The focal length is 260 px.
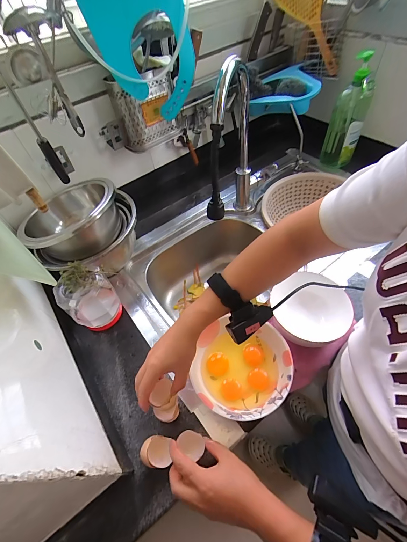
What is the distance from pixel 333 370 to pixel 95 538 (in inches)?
18.01

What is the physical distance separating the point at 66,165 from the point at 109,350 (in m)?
0.463

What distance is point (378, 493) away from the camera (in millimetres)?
355

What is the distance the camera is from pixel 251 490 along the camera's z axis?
1.061 feet

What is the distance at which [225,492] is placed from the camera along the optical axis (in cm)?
32.4

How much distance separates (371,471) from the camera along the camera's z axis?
37.4cm

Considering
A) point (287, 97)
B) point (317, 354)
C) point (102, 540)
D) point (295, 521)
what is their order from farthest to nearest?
point (287, 97)
point (317, 354)
point (102, 540)
point (295, 521)

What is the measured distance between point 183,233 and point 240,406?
49.0 centimetres

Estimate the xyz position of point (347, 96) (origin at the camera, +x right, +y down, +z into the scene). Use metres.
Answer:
(0.414, -0.503, 0.756)

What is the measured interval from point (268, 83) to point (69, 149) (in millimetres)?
623

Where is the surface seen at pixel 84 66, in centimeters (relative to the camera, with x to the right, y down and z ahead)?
(-28.6, -49.0, 62.8)

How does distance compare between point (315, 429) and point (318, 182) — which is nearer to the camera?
point (318, 182)

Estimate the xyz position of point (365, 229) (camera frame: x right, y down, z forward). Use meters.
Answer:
(0.177, -0.045, 0.286)

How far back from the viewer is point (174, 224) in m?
0.796

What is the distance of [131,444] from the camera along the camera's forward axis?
1.470ft

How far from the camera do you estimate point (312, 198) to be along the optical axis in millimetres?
918

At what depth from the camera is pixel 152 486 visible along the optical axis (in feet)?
1.367

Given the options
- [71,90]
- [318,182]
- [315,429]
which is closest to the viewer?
[71,90]

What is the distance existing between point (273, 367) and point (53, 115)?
0.612 metres

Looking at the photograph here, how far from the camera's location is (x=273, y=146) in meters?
1.187

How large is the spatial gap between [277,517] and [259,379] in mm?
196

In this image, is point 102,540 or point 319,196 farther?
point 319,196

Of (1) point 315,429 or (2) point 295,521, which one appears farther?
(1) point 315,429
